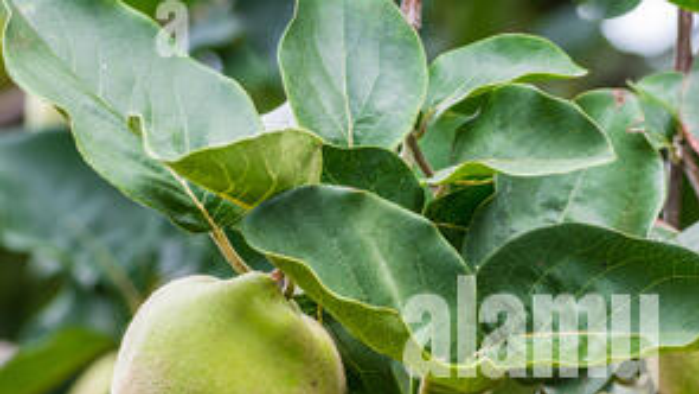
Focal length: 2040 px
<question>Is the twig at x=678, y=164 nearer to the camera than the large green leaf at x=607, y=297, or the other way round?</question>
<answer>large green leaf</answer>
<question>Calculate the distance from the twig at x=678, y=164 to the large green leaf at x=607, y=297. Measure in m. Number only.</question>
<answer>0.143</answer>
